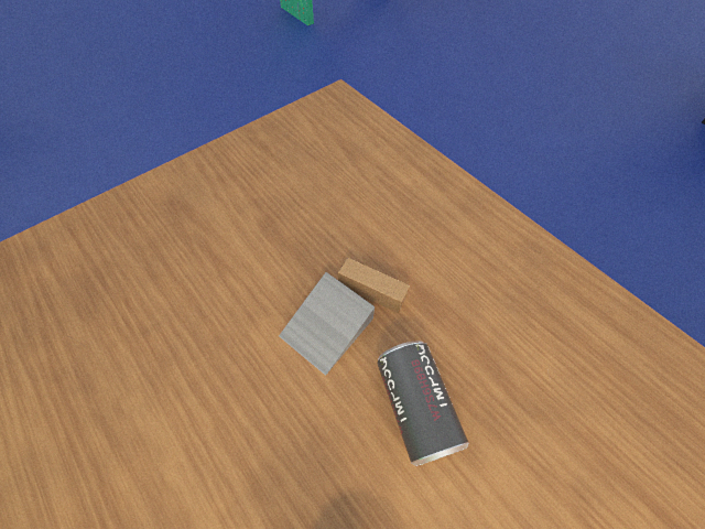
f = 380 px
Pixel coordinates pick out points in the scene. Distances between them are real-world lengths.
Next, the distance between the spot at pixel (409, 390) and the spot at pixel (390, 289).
5.5 inches
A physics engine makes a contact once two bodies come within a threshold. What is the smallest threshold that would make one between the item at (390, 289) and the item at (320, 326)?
0.4 inches
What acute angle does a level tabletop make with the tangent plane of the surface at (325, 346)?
21°
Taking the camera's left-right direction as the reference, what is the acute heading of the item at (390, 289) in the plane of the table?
28°
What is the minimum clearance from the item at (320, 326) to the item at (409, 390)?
1.7 inches
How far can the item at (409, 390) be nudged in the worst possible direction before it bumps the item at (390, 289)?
2.4 inches
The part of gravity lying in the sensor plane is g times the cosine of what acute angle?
58°
